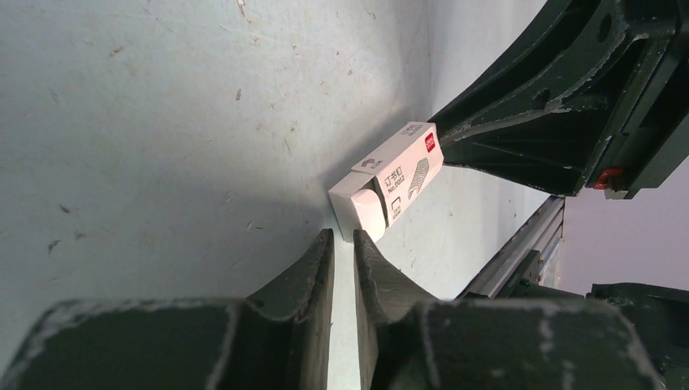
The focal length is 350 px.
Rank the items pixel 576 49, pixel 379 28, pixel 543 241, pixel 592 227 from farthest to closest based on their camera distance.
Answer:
pixel 592 227
pixel 543 241
pixel 379 28
pixel 576 49

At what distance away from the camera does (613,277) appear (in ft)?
1.921

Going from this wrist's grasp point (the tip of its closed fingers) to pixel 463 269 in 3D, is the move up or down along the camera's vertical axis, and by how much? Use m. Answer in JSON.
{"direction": "down", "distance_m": 0.041}

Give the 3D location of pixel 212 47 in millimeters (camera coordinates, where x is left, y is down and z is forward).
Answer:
(41, -46, 106)

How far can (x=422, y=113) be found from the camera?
0.684ft

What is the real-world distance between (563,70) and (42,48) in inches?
6.04

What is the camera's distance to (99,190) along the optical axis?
0.087 metres

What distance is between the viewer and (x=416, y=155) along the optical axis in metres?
0.170

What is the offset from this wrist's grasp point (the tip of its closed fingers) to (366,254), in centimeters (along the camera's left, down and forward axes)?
(-0.8, 0.1, -3.8)

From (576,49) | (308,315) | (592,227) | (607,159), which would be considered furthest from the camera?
(592,227)

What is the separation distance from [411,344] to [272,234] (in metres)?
0.098

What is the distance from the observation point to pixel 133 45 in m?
0.090

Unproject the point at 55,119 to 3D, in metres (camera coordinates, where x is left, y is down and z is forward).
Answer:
(0.067, -0.018, 0.080)

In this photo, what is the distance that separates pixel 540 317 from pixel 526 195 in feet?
1.408

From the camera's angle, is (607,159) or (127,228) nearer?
(127,228)

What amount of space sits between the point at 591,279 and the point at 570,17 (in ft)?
2.053

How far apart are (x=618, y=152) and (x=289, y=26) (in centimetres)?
14.0

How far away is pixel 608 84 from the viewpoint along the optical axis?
0.386 ft

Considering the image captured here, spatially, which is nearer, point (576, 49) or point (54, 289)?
point (54, 289)

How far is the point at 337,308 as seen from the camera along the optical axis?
164 mm

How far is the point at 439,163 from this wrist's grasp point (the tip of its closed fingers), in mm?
73

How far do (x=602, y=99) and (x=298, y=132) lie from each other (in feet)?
0.361

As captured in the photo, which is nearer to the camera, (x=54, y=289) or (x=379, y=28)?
(x=54, y=289)

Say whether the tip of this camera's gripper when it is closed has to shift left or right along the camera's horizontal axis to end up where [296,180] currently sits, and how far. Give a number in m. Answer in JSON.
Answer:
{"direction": "left", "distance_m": 0.018}

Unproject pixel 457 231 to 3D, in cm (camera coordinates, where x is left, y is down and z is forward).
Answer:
(-8.5, 2.7, 26.5)

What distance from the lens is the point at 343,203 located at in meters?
0.145

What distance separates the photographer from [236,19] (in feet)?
0.366
